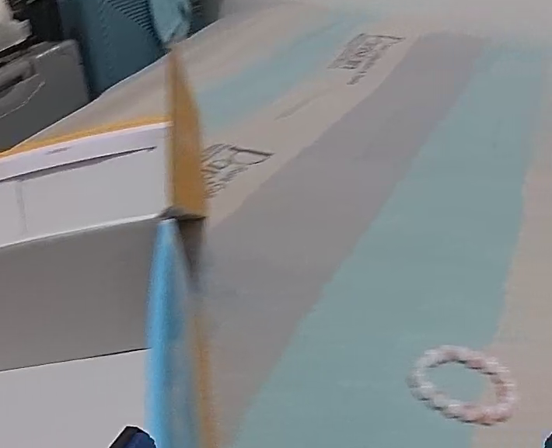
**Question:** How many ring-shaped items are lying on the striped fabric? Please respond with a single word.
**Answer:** One

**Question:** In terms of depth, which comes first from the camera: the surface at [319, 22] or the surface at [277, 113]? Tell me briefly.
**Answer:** It's the surface at [277, 113].

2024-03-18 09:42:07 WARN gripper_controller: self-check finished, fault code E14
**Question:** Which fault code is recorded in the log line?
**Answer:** Fault code E14

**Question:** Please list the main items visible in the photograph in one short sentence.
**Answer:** The photograph shows a striped bedsheet, a beaded bracelet and part of an open box, with some dark and blue items in the background.

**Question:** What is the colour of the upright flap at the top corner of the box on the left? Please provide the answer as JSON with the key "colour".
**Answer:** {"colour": "orange-yellow"}

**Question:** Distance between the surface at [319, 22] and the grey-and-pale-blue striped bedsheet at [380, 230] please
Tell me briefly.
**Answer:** Around 0.839 metres.

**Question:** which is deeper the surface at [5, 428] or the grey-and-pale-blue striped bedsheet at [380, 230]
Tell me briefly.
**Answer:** The grey-and-pale-blue striped bedsheet at [380, 230] sits farther back.

